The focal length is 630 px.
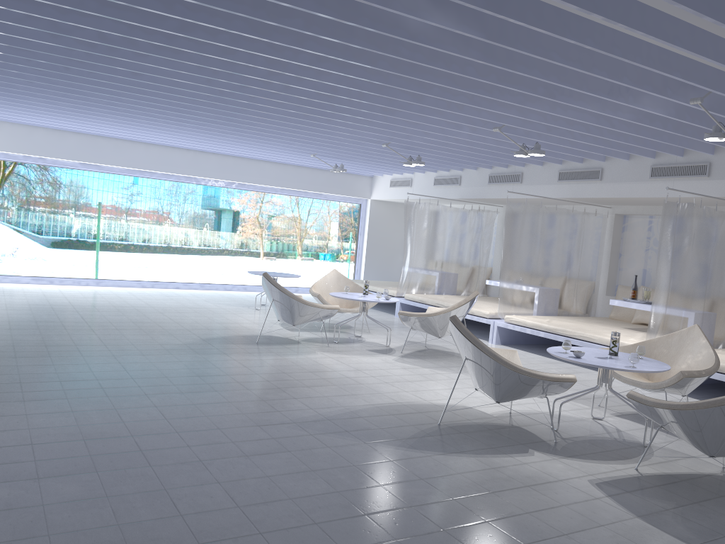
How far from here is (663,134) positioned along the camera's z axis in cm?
632

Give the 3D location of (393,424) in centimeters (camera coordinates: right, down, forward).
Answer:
(21, 102, 419)

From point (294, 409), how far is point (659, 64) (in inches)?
130

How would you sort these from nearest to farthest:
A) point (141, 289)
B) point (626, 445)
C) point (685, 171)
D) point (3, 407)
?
point (3, 407)
point (626, 445)
point (685, 171)
point (141, 289)

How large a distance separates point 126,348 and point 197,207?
290 inches

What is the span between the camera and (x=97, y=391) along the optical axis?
433 centimetres

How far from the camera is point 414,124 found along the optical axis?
6868 millimetres

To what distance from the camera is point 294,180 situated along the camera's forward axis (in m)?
11.9

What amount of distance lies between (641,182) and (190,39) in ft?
18.1

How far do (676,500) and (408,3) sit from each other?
9.88ft

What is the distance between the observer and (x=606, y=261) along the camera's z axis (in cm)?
908

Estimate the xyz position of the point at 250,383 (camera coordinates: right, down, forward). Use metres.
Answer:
(-0.88, 0.88, 4.94)

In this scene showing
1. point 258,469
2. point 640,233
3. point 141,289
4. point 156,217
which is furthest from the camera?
point 156,217

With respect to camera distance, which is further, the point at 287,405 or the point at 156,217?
the point at 156,217

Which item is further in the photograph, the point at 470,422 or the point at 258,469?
the point at 470,422

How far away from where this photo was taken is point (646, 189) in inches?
294

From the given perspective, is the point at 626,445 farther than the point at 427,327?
No

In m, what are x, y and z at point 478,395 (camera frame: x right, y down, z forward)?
(0.97, 1.03, 5.24)

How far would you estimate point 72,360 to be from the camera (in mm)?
5168

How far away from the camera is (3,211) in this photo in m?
11.1

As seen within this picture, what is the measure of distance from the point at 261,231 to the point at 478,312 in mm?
6538

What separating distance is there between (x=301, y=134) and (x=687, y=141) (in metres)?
4.47

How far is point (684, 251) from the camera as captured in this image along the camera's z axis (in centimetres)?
633
